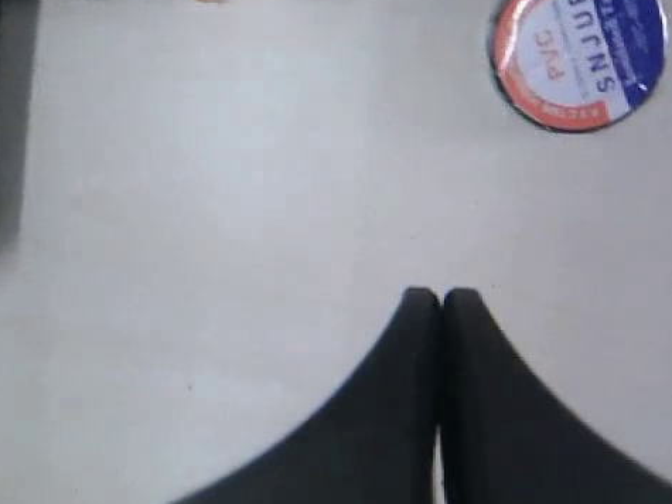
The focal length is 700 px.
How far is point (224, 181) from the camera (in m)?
0.235
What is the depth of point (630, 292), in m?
0.238
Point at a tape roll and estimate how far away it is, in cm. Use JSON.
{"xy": [579, 44], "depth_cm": 21.0}
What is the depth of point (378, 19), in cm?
22.4
